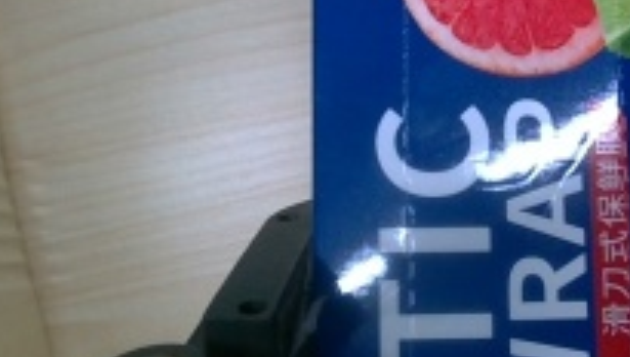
In this picture, how far from the camera is the long blue plastic-wrap box seen at x=480, y=146? Roughly is fine. Use a full sentence. The long blue plastic-wrap box seen at x=480, y=146 lies at roughly 86 millimetres from the camera.
I'd like to know the distance between the long blue plastic-wrap box seen at x=480, y=146 and the surface at x=66, y=269. Roughly is fine. Use a full sentence. As the crow flies, the long blue plastic-wrap box seen at x=480, y=146 to the surface at x=66, y=269 is 223 millimetres.
Need depth of the surface at x=290, y=201 from the camera. Roughly is fine. Use a full sentence. The picture puts the surface at x=290, y=201 at a depth of 276 millimetres.
please estimate depth for the surface at x=370, y=281
Roughly is fine. Use a full sentence. The picture puts the surface at x=370, y=281 at a depth of 86 millimetres.
From the camera's viewpoint, is the surface at x=29, y=263 closer in than the surface at x=379, y=29? no
What's the range from the camera to the surface at x=66, y=269? Roughly is fine. Use a full sentence. The range from the camera to the surface at x=66, y=269 is 273 millimetres.
please estimate depth for the surface at x=594, y=216
Roughly is fine. Use a full sentence. The surface at x=594, y=216 has a depth from the camera of 83 millimetres.
How far does the surface at x=376, y=229 lie from the point of view of this shot? Roughly is fine. Use a full sentence. Measured from the camera, the surface at x=376, y=229 is 87 millimetres away.
